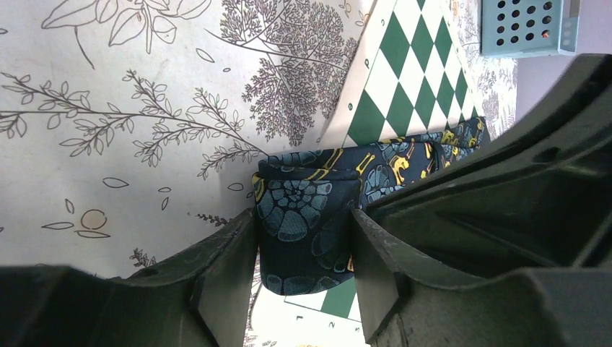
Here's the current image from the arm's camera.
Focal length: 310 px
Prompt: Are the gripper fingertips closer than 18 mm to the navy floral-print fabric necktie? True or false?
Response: False.

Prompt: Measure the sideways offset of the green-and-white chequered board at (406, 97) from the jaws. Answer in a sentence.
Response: I need to move sideways to line up with the green-and-white chequered board at (406, 97), and the move is 87 mm right.

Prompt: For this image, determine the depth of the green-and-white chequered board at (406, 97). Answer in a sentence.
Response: The z-distance from the camera to the green-and-white chequered board at (406, 97) is 265 mm.

